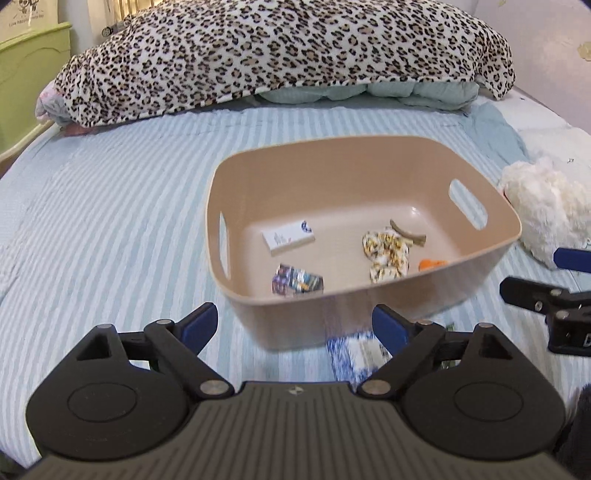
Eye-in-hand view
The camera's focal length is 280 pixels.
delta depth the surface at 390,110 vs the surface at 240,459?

approximately 60.1 cm

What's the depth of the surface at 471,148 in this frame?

approximately 53.7 cm

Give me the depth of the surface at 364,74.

approximately 58.7 cm

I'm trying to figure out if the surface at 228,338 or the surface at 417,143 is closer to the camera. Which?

the surface at 228,338

